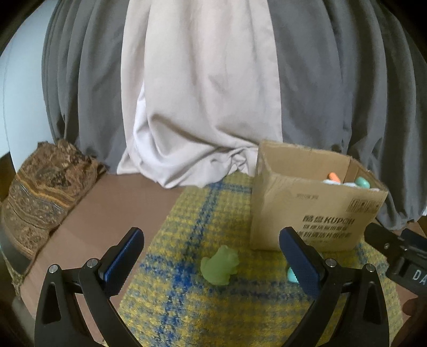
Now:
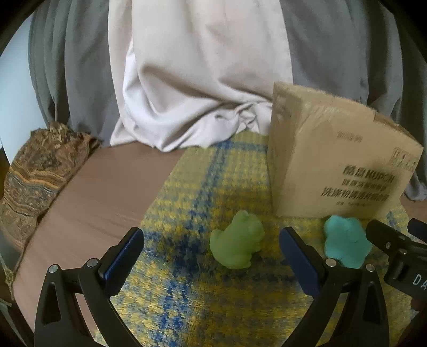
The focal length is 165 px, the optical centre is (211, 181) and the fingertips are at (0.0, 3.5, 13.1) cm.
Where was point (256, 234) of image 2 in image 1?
[233, 262]
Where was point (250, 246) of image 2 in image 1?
[229, 270]
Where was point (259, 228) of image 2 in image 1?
[235, 258]
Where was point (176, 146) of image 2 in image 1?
[176, 184]
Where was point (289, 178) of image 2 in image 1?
[260, 225]
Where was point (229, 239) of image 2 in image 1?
[214, 264]
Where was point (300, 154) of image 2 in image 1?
[266, 209]
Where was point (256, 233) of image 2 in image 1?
[233, 262]
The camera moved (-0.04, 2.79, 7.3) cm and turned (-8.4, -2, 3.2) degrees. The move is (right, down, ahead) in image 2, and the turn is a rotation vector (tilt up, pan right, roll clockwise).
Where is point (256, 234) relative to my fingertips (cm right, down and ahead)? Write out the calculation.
In image 1: (233, 262)
Lens distortion: small
Without the rotation = (233, 262) rotated by (8.4, 2, -3.2) degrees = (241, 233)
Disparity in x = 241 - 256 = -15 px
Pixels from centre = 241 - 211 = 30 px
Depth = (focal length * move right - pixels from centre * move ahead) / disparity = (165 * (-0.04) - 30 * 7.3) / (-15) = (-6.6 - 219) / (-15) = -225.6 / (-15) = 15.0 cm
Right of the camera: about 4.3 cm
Down from the camera: about 5.2 cm
Offset = (right, down, depth) - fingertips = (4.3, 5.2, 15.0) - (0.0, 3.5, 13.1) = (4.3, 1.7, 1.9) cm
Between the fingers? no
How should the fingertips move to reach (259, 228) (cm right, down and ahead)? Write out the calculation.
In image 1: (235, 258)
Lens distortion: small
Without the rotation = (235, 258) rotated by (8.4, 2, -3.2) degrees = (243, 229)
Disparity in x = 243 - 259 = -16 px
Pixels from centre = 243 - 211 = 32 px
Depth = (focal length * move right - pixels from centre * move ahead) / disparity = (165 * (-0.04) - 32 * 7.3) / (-16) = (-6.6 - 233.6) / (-16) = -240.2 / (-16) = 15.0 cm
Right of the camera: about 4.6 cm
Down from the camera: about 4.6 cm
Offset = (right, down, depth) - fingertips = (4.6, 4.6, 15.0) - (0.0, 3.5, 13.1) = (4.6, 1.1, 1.9) cm
Between the fingers? no
